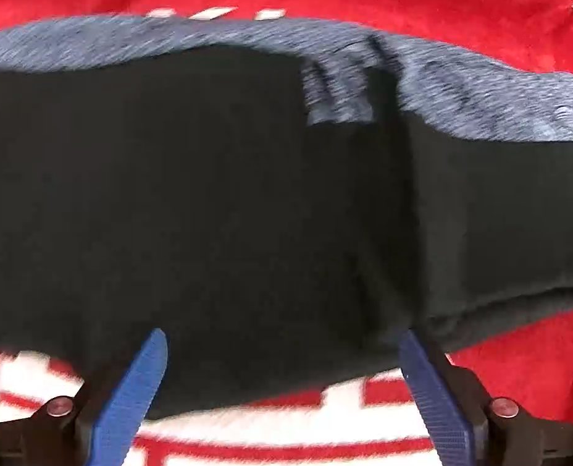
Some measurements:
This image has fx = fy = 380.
1. depth check: the spot at pixel x=219, y=293 vs the spot at pixel x=470, y=444, which is farther
spot at pixel x=219, y=293
2. which is nearer, the spot at pixel x=191, y=203 or the spot at pixel x=543, y=66
spot at pixel x=191, y=203
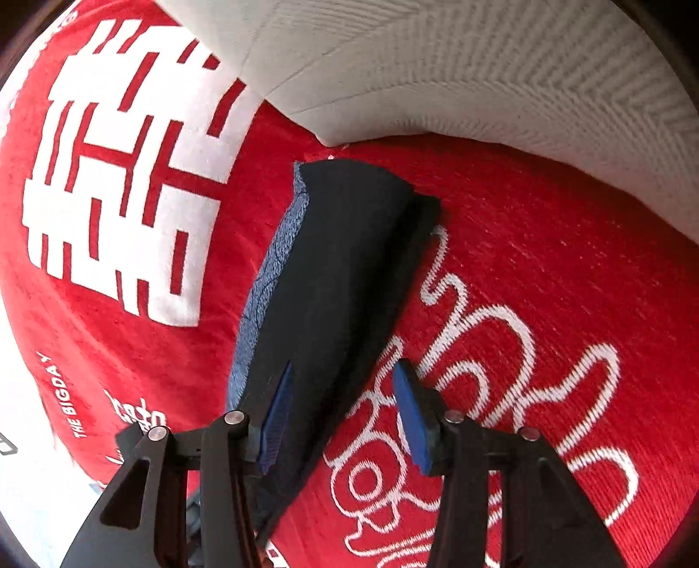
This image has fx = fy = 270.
3. depth check: the spot at pixel x=155, y=170 vs the spot at pixel x=354, y=508, which is farther
spot at pixel x=155, y=170
4. which is nearer, the spot at pixel x=182, y=268 or the spot at pixel x=319, y=473
spot at pixel x=319, y=473
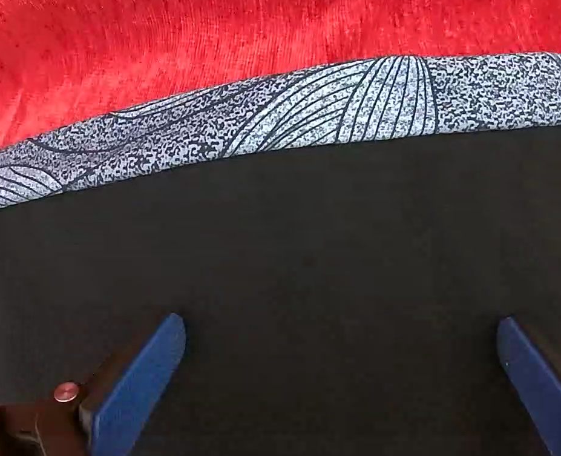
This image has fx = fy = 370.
5. depth check: the spot at pixel x=80, y=171 vs the spot at pixel x=498, y=447, which is farther
spot at pixel x=80, y=171
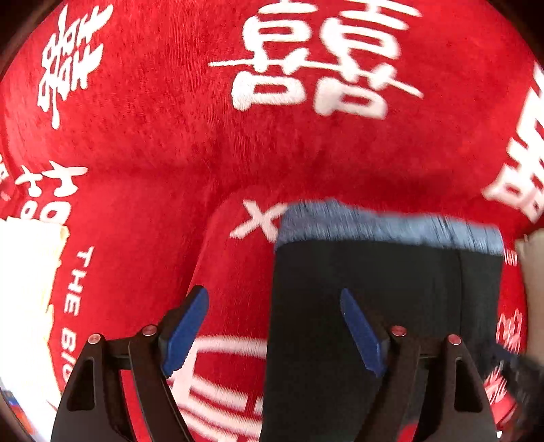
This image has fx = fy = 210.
6. depth check: the spot at pixel x=245, y=158 vs the spot at pixel x=419, y=274, which is farther
spot at pixel x=245, y=158
